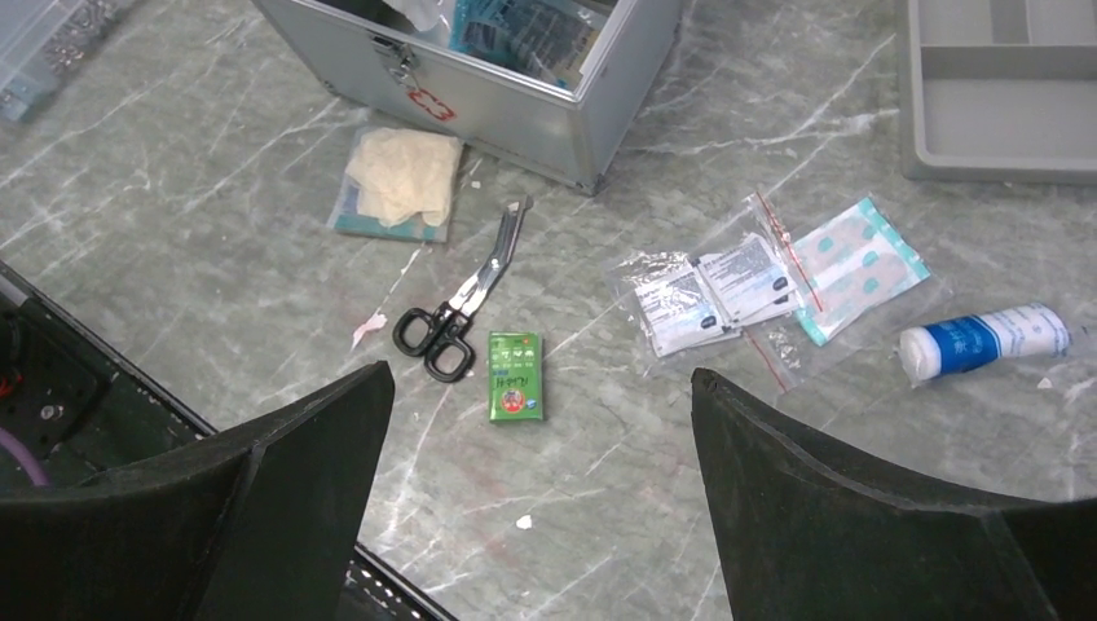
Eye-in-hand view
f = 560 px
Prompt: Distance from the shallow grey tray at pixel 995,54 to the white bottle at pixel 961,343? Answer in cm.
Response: Around 20.4cm.

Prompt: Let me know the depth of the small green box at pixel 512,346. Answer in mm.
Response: The camera is 372mm from the small green box at pixel 512,346.

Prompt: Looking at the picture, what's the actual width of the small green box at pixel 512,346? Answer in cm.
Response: Around 3.3cm, I'd say.

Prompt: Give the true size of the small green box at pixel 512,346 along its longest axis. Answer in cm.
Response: Best guess, 5.6cm.

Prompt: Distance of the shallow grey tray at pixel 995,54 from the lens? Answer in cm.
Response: Close to 37.1cm.

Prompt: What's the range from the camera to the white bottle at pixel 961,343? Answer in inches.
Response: It's roughly 12.8in from the lens.

